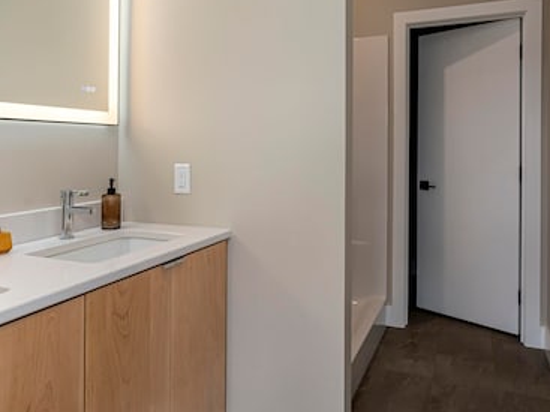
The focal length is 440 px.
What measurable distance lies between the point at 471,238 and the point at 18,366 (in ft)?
9.92

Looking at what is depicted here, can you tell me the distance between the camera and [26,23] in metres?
1.54

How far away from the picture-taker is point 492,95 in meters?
3.05

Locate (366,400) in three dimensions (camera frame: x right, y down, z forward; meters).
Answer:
(0.46, 0.97, 2.27)

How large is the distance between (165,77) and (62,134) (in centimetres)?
47

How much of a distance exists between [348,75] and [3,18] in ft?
3.94

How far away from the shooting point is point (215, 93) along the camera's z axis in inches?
68.2

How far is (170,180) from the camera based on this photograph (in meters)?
1.85

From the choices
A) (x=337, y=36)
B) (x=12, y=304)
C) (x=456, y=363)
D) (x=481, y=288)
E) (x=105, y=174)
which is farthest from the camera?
(x=481, y=288)

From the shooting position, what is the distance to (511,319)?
10.0 feet

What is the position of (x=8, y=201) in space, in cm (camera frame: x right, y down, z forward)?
(-91, -2, 151)

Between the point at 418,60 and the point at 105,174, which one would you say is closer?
the point at 105,174

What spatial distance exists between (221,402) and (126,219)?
2.83 feet

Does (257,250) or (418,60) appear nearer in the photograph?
(257,250)

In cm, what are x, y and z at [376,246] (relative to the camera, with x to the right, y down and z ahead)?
(74, 29, 321)

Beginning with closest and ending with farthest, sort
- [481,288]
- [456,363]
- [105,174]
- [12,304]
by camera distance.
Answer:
[12,304] < [105,174] < [456,363] < [481,288]

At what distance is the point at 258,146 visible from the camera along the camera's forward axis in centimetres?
167

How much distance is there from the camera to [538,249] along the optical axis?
9.34 ft

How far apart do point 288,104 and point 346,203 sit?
0.42 metres

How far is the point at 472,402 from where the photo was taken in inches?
88.6

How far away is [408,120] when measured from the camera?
308cm

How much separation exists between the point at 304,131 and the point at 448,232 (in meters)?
2.19

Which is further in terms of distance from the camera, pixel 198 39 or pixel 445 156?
pixel 445 156
